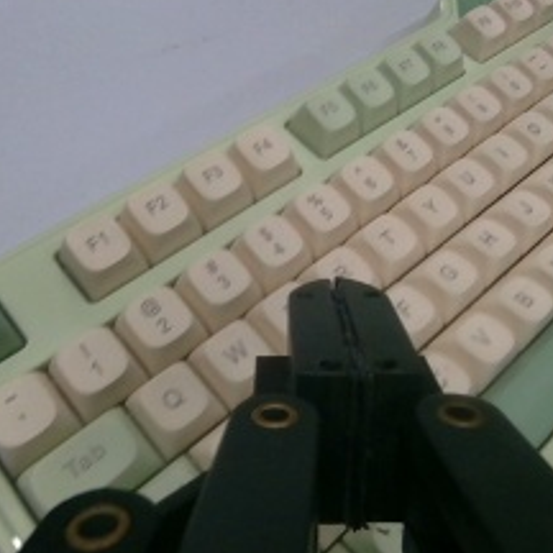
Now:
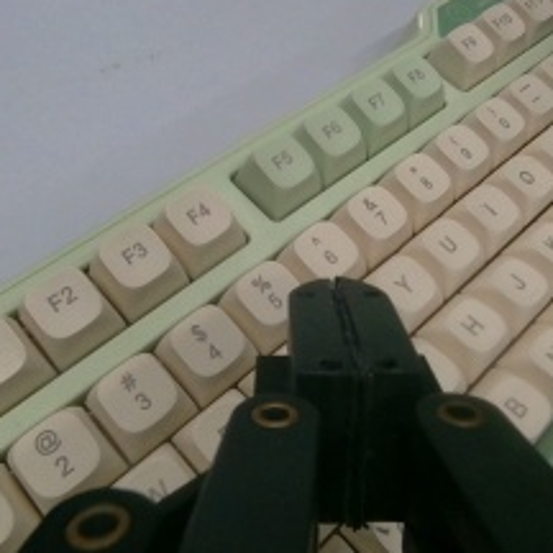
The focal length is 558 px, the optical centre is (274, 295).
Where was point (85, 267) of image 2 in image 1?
[174, 183]
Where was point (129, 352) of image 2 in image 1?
[208, 251]
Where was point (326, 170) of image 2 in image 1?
[365, 118]
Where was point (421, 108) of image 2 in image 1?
[444, 73]
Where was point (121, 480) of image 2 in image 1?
[208, 340]
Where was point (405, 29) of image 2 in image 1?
[428, 16]
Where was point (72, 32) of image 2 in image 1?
[136, 18]
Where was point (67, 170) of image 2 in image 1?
[138, 129]
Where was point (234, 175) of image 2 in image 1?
[287, 123]
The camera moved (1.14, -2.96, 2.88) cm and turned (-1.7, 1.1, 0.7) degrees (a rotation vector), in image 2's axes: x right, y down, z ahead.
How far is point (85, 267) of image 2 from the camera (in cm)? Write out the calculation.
In image 1: (174, 183)
Lens distortion: small
With the camera's turn undone = (174, 183) rotated by (1.7, -1.1, -0.7) degrees = (161, 167)
Shift in y = 167 − 267 = -100 px
Pixels from centre = 167 − 295 = -128 px
Depth = (focal length × move down − pixels from centre × move ahead) / shift = (558 × (-2.96) − (-128) × 2.88) / (-100) = (-1651.68 − (-368.64)) / (-100) = -1283.04 / (-100) = 12.8 cm
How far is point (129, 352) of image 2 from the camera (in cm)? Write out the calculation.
In image 1: (208, 251)
Lens distortion: small
With the camera's turn undone = (208, 251) rotated by (1.7, -1.1, -0.7) degrees = (196, 235)
Shift in y = 235 − 352 = -117 px
Pixels from centre = 235 − 295 = -60 px
Depth = (focal length × move down − pixels from centre × move ahead) / shift = (558 × (-2.96) − (-60) × 2.88) / (-117) = (-1651.68 − (-172.8)) / (-117) = -1478.88 / (-117) = 12.6 cm
